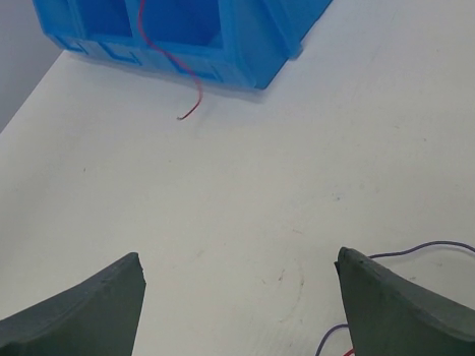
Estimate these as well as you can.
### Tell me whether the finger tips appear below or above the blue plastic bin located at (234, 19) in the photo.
below

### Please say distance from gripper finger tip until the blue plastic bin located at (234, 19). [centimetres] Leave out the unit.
23.8

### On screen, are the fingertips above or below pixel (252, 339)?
above

